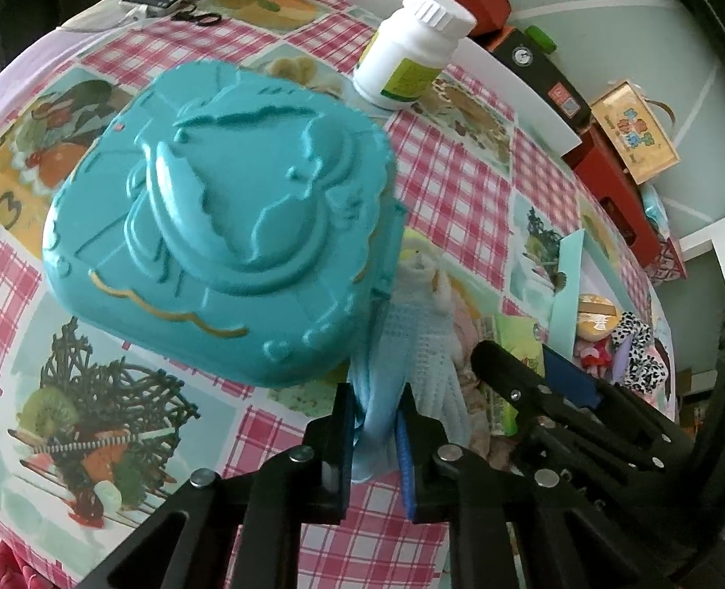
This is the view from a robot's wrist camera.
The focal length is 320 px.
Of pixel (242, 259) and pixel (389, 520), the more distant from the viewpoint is pixel (389, 520).
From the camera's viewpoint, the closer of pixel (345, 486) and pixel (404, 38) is pixel (345, 486).
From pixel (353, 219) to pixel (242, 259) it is 3 centimeters.
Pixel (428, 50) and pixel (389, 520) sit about 28 centimeters from each other.
